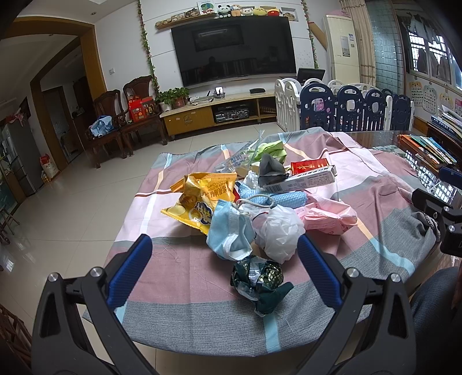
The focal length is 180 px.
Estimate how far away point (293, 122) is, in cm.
150.7
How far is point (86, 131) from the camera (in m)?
2.010
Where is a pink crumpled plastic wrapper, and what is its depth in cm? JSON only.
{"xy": [326, 216], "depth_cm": 20.6}
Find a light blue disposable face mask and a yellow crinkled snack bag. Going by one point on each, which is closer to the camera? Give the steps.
Light blue disposable face mask: at (229, 231), depth ≈ 21.9 cm
Yellow crinkled snack bag: at (202, 199), depth ≈ 26.7 cm
Depths: 21.9 < 26.7
Closer: light blue disposable face mask
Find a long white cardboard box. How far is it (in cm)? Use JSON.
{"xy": [300, 182], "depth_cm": 27.3}
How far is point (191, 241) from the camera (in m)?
0.287
